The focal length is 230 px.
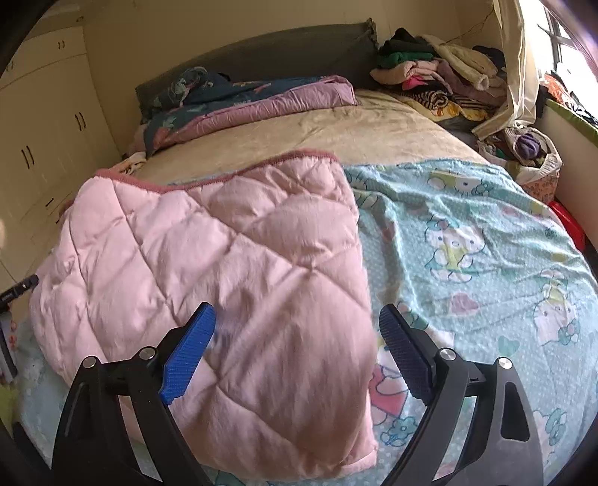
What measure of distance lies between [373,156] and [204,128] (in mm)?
910

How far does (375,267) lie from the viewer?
23.7 centimetres

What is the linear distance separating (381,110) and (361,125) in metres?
0.23

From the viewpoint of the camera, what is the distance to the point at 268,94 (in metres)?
0.97

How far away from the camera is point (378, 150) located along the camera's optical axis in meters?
0.48

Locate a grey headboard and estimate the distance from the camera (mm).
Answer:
(280,49), 1272 mm

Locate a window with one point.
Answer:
(568, 33)

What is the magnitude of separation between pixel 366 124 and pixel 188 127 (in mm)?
880

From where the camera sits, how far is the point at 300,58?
130.0cm

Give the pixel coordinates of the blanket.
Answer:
[224,261]

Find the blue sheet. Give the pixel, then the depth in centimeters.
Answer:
(478, 243), 22.4 centimeters

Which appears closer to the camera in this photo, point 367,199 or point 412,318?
point 412,318

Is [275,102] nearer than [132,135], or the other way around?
[275,102]

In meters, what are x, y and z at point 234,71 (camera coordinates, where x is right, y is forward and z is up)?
(-0.489, 1.368, 1.356)

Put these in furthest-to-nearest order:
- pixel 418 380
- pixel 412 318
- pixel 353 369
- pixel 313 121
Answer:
pixel 313 121
pixel 412 318
pixel 353 369
pixel 418 380

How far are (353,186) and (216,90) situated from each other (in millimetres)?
1260

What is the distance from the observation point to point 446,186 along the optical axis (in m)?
0.31

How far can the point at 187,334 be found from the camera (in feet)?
0.27

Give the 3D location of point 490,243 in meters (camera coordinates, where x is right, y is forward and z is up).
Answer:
(0.249, 0.218, 0.002)

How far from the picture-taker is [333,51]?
1.24 metres

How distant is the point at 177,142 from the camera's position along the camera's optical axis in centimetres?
105.9
